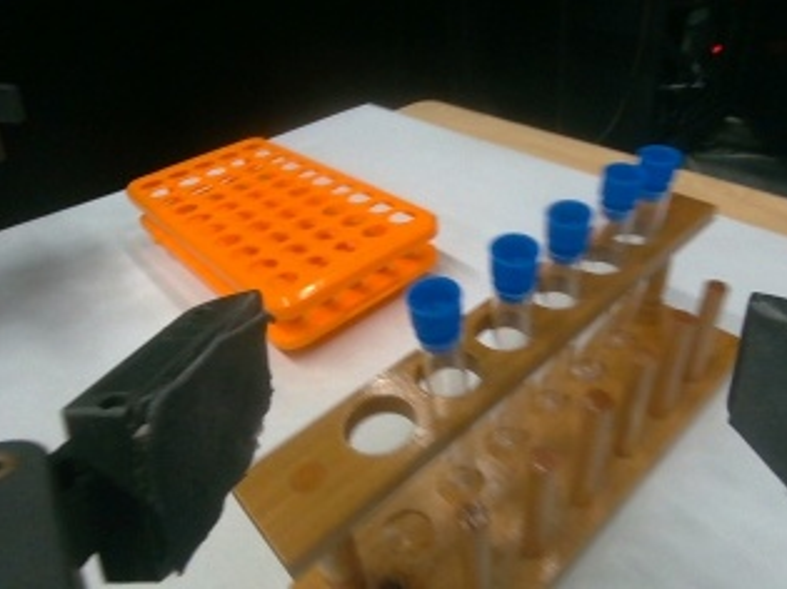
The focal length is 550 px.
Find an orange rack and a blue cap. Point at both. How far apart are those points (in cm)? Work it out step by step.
Orange rack: pixel (281, 228), depth ≈ 35.3 cm
Blue cap: pixel (513, 248), depth ≈ 17.5 cm
Difference across the image ≈ 13.1 cm
Depth difference = 35.3 - 17.5 = 17.8 cm
Distance = sqrt(difference across the image^2 + depth difference^2) = sqrt(13.1^2 + 17.8^2) = 22.1 cm
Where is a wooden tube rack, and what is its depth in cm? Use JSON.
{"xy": [410, 520], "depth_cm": 21.9}
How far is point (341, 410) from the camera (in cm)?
17.6
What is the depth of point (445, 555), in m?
0.207
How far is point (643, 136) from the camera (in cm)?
161.1
